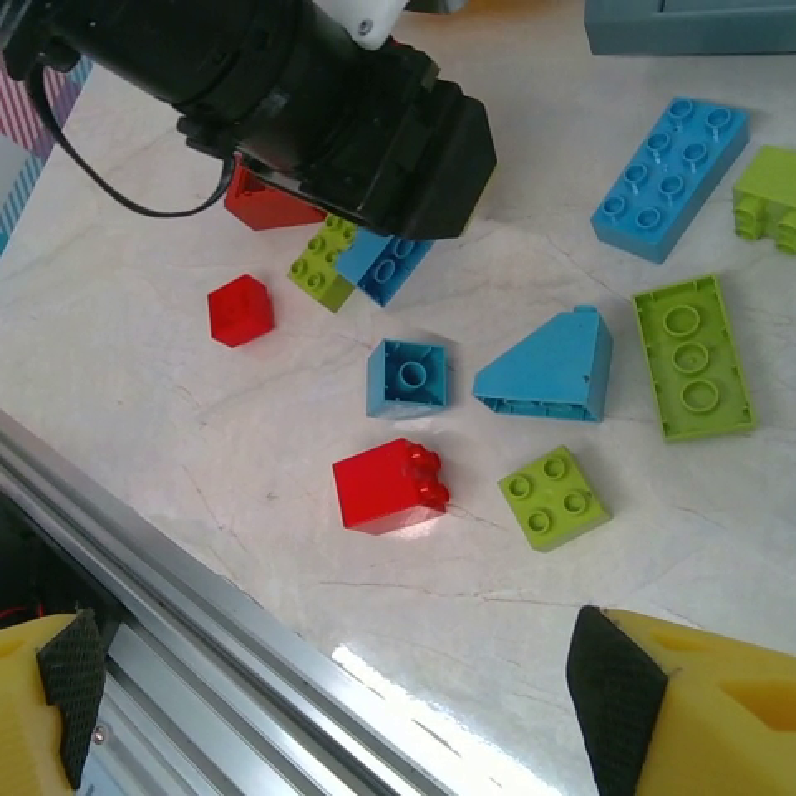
**If you stood in front of the camera, facing it, which way, left or right, would you turn your head to look straight at the blue brick seen at [698, 140]?**
left

**From the camera's view, does the lime brick seen at [790, 194] add to the count of things on the gripper's right side?**
yes

**In the camera's view, which way, right or left, should the lime brick seen at [790, 194] be pushed to move it toward the gripper?**
left

